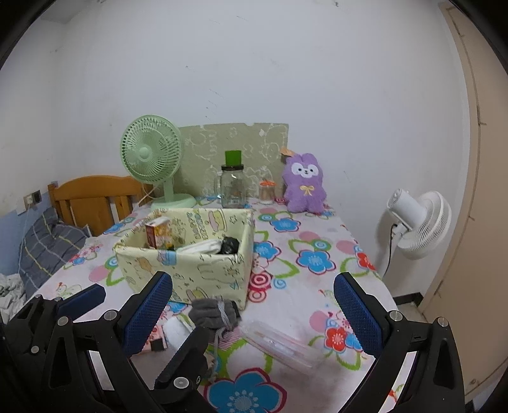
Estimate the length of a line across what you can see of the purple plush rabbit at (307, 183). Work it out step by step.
Physical size ~ 11.7 cm
Opposite edges: (286, 185), (322, 182)
Apparent size = sqrt((322 - 286)**2 + (185 - 182)**2) = 36 px
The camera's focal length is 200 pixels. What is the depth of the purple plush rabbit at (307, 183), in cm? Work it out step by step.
Distance from the camera = focal length * physical size / apparent size = 200 * 11.7 / 36 = 65.0 cm
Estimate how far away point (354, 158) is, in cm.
65.7
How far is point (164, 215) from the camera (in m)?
0.363
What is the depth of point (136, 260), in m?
0.228
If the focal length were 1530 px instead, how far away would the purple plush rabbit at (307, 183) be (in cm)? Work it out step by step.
Distance from the camera = focal length * physical size / apparent size = 1530 * 11.7 / 36 = 497.2 cm
